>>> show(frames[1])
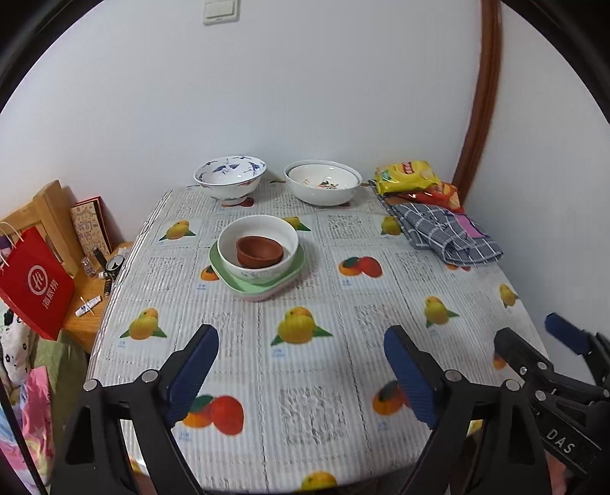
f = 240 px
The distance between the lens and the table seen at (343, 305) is 14.4 inches.
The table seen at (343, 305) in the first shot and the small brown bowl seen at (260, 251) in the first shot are 6.1 inches apart.
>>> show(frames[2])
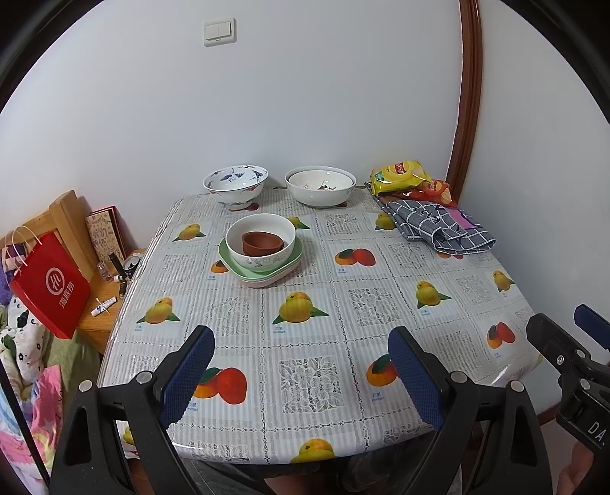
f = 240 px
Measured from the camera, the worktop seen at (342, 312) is 14.6 inches away.
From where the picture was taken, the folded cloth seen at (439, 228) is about 17.2 inches away.
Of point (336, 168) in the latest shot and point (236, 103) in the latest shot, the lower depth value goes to point (236, 103) in the latest shot.
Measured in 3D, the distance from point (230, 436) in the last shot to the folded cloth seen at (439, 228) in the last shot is 20.6 inches.
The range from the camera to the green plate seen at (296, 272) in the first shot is 14.1 inches.
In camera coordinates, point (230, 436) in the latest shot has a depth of 8.8 inches.
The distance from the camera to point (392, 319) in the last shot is 14.0 inches.
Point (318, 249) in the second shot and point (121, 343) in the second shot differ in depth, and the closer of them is point (121, 343) in the second shot.
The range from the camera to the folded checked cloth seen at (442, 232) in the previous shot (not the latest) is 16.4 inches.
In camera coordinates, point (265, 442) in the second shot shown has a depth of 8.7 inches.
